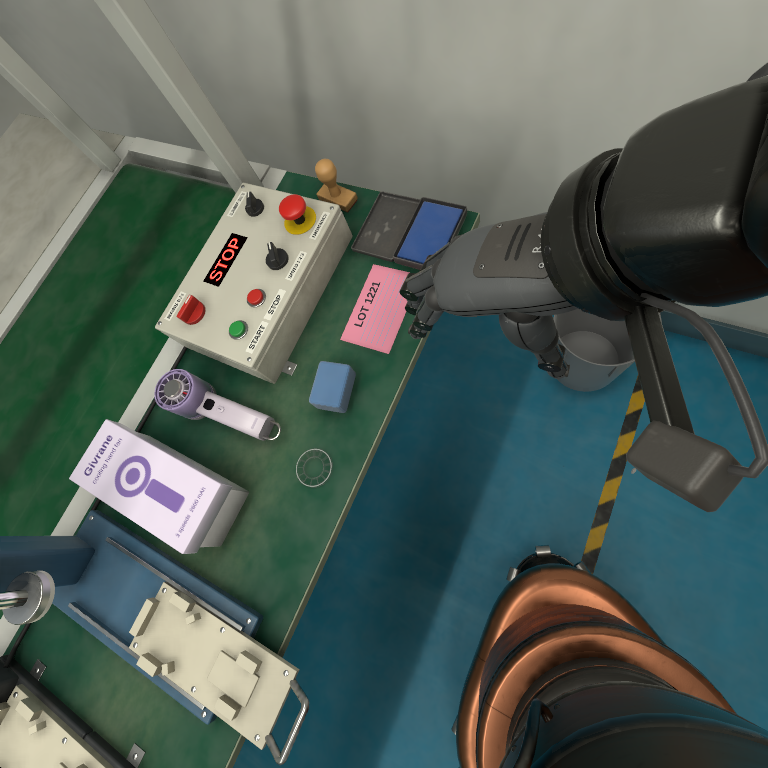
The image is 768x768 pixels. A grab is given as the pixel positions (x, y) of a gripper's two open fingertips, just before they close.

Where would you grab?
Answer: [[309, 380], [366, 389]]

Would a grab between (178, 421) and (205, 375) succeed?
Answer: Yes

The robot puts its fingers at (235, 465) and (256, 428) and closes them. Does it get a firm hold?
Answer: No

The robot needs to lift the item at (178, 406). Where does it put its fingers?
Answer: [[220, 431], [241, 396]]

